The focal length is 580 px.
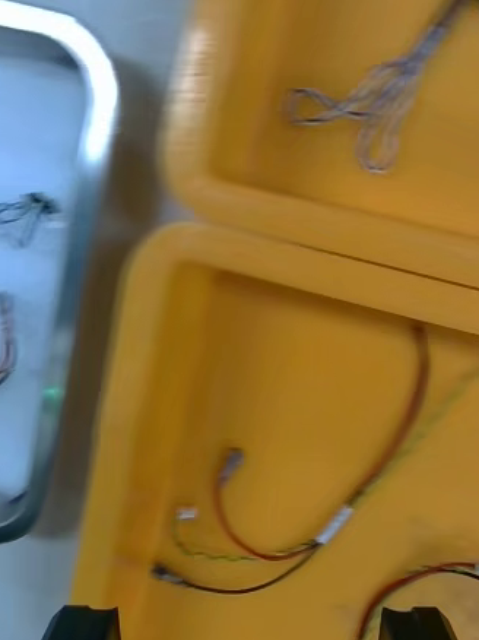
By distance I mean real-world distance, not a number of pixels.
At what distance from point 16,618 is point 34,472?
0.116 metres

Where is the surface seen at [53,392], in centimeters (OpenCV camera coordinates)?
(-8.8, 3.4, 27.4)

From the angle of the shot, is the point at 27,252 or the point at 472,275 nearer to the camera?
the point at 472,275

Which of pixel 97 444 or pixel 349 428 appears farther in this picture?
pixel 349 428

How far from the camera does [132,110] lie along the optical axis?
280mm

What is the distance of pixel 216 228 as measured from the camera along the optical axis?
21.2cm

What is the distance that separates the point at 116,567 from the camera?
24.7cm

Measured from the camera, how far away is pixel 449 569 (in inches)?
10.91

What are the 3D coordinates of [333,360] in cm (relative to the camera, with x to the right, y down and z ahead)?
(4.5, 1.9, 27.5)

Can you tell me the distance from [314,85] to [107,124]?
0.305 feet

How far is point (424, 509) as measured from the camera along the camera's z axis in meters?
0.276

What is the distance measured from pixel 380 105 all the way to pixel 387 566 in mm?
220

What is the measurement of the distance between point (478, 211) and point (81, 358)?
206 millimetres

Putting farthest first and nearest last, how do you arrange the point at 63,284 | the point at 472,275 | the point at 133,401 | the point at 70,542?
the point at 70,542 > the point at 63,284 > the point at 133,401 > the point at 472,275

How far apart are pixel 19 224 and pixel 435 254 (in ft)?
0.663

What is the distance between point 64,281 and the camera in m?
0.264

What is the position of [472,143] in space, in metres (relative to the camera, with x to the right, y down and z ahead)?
(0.101, -0.076, 0.251)

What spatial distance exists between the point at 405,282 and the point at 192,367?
124mm

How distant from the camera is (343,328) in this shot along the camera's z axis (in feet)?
0.893

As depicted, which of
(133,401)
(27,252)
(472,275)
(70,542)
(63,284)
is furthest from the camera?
(70,542)

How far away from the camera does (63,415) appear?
30.9cm

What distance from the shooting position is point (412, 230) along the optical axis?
0.669 feet
